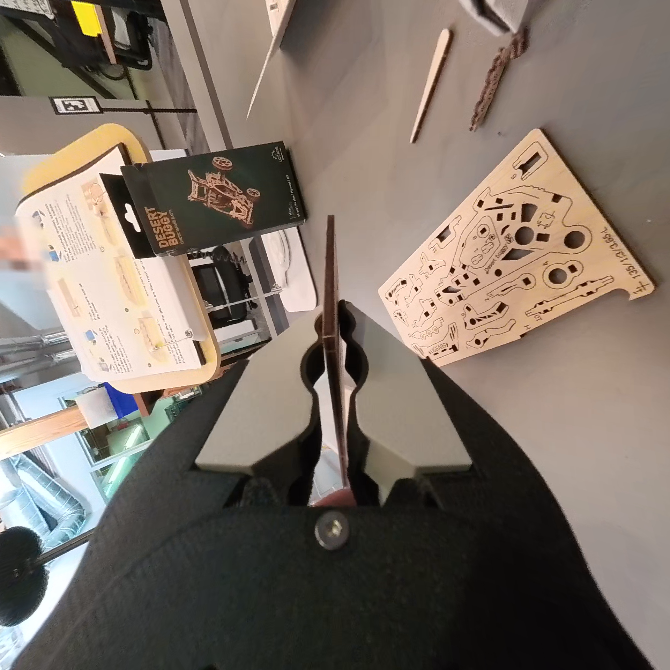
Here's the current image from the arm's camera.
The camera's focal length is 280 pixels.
Query: the spot at pixel (18, 318) or the spot at pixel (370, 182) nearer to camera
[1] the spot at pixel (18, 318)
[2] the spot at pixel (370, 182)
Result: [2]
Query: What distance is the spot at pixel (519, 362) from the camera at?
[1] 0.39 m
[2] 0.08 m
[3] 0.18 m
[4] 0.84 m
Result: [3]
Query: Distance from the spot at pixel (18, 318) to the spot at pixel (9, 505)?
[1] 0.72 m
[2] 0.41 m
[3] 1.25 m
[4] 2.18 m
Result: [4]
Query: please estimate depth for the spot at pixel (186, 94)
[1] 6.33 m
[2] 3.30 m
[3] 1.72 m
Result: [2]
